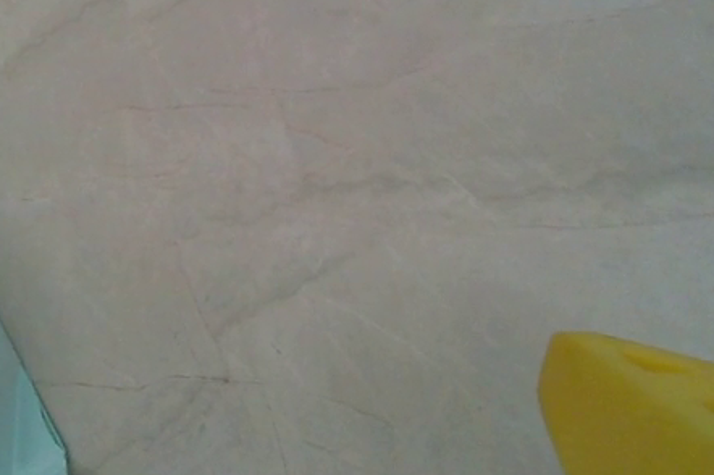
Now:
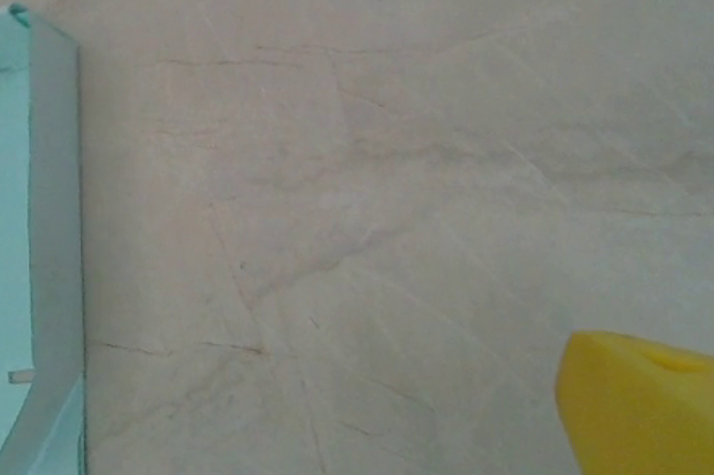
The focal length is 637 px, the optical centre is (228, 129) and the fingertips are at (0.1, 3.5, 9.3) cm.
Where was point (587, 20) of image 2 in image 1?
[505, 53]
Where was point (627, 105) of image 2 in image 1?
[544, 130]
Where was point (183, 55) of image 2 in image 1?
[140, 101]
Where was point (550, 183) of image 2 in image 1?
[481, 205]
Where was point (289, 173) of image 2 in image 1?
[245, 209]
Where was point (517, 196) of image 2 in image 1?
[454, 218]
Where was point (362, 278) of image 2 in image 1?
[318, 304]
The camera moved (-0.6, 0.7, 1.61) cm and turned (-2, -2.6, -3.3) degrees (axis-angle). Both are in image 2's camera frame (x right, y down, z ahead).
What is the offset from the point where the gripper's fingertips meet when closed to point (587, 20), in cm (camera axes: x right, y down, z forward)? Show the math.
Match in image 1: (505, 53)
Lens distortion: small
Without the rotation = (505, 53) rotated by (2, 2.6, 3.3) degrees = (546, 46)
Disparity in x = 546 - 587 = -41 px
Pixels from centre = 546 - 228 = 318 px
Depth = (focal length × move right - pixels from centre × move ahead) / disparity = (637 × (-0.6) - 318 × 1.61) / (-41) = (-382.2 - 511.98) / (-41) = -894.18 / (-41) = 21.8 cm
Right of the camera = (x - centre x) × depth / focal length = (587 - 228) × 21.8 / 637 = 12.3 cm
Down from the camera = (y - centre y) × depth / focal length = (20 - 129) × 21.8 / 637 = -3.7 cm
From the fingertips = (right, down, depth) - fingertips = (12.3, -3.7, 21.8) - (0.1, 3.5, 9.3) = (12.2, -7.2, 12.5) cm
Between the fingers? no
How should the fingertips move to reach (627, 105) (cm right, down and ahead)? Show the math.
Match in image 1: (544, 130)
Lens distortion: small
Without the rotation = (544, 130) rotated by (2, 2.6, 3.3) degrees = (581, 127)
Disparity in x = 581 - 627 = -46 px
Pixels from centre = 581 - 228 = 353 px
Depth = (focal length × move right - pixels from centre × move ahead) / disparity = (637 × (-0.6) - 353 × 1.61) / (-46) = (-382.2 - 568.33) / (-46) = -950.53 / (-46) = 20.7 cm
Right of the camera = (x - centre x) × depth / focal length = (627 - 228) × 20.7 / 637 = 13.0 cm
Down from the camera = (y - centre y) × depth / focal length = (105 - 129) × 20.7 / 637 = -0.8 cm
From the fingertips = (right, down, depth) - fingertips = (13.0, -0.8, 20.7) - (0.1, 3.5, 9.3) = (12.9, -4.3, 11.4) cm
Between the fingers? no
